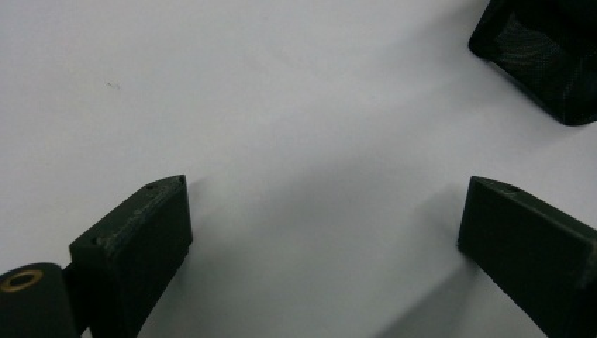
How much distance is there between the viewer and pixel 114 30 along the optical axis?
0.491 feet

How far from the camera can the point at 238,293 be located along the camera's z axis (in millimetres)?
96

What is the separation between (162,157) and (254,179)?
3.4 centimetres

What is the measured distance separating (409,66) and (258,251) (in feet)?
0.34

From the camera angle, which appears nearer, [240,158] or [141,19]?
[240,158]

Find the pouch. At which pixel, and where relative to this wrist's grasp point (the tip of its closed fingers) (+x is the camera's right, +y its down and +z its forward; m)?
(545,57), offset (0.084, -0.050, 0.001)

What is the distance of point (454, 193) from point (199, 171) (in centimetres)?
8.3

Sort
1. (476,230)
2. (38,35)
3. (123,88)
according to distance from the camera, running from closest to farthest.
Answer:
(476,230)
(123,88)
(38,35)

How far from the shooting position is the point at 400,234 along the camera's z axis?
103mm

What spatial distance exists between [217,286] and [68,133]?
81 mm

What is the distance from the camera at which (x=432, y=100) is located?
127mm

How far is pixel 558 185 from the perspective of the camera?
0.318 ft

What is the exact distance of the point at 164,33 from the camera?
15.1 centimetres

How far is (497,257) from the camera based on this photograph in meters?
0.07

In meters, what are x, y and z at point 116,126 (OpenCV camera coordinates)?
(-0.069, -0.016, 0.115)

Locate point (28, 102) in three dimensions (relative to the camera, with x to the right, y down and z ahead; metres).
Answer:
(-0.110, -0.027, 0.124)

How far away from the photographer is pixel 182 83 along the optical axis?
13.6cm

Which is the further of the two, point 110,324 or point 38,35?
point 38,35
